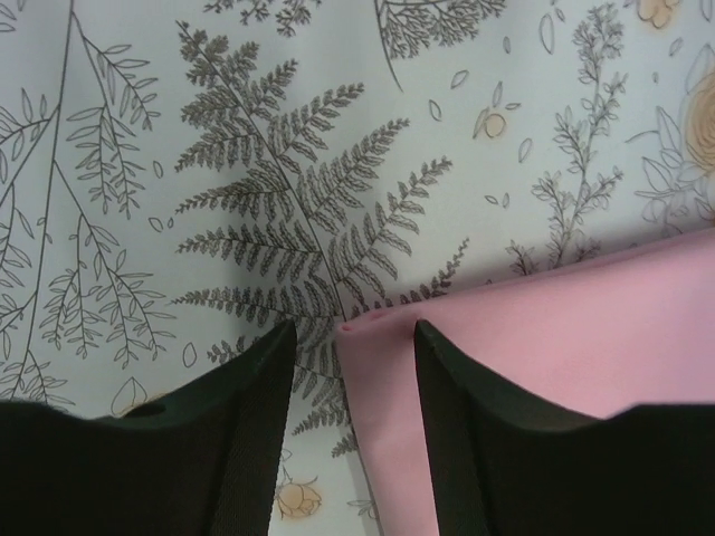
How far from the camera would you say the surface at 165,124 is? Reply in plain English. It's 128 millimetres away.
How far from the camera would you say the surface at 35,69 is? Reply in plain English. It's 119 millimetres away.
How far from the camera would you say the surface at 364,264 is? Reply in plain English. It's 152 millimetres away.
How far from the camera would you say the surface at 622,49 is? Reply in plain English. It's 145 millimetres away.
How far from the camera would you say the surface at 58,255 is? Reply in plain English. It's 134 millimetres away.
